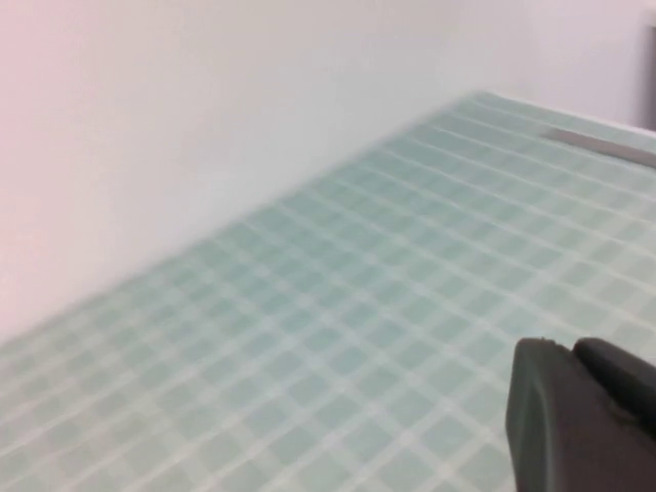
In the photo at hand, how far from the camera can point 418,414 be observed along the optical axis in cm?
43.6

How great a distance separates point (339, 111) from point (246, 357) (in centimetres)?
31.5

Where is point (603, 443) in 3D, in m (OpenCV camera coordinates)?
(0.035, 0.023, 0.078)

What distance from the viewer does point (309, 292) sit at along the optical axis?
56.3 cm

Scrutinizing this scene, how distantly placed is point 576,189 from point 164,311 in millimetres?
415

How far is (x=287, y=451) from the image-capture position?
1.412 ft

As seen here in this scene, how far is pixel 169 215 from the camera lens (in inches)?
24.49

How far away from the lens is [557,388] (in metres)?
0.091

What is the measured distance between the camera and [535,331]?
1.571ft

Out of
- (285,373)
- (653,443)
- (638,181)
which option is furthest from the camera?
(638,181)

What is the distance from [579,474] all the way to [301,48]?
0.611 m

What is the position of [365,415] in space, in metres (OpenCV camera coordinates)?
(0.029, 0.115, 0.443)

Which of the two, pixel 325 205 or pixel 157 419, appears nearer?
pixel 157 419

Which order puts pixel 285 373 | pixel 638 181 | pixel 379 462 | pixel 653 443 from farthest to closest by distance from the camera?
pixel 638 181, pixel 285 373, pixel 379 462, pixel 653 443

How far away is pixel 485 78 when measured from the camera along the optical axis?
0.809m

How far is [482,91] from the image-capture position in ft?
2.688

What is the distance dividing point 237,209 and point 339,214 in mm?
111

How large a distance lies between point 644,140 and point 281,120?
38.2 centimetres

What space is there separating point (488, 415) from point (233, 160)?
0.362 meters

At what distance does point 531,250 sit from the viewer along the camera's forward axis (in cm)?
55.3

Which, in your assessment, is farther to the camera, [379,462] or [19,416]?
[19,416]

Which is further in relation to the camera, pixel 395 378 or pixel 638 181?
pixel 638 181

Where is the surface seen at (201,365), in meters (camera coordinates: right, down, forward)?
(-0.102, 0.091, 0.513)
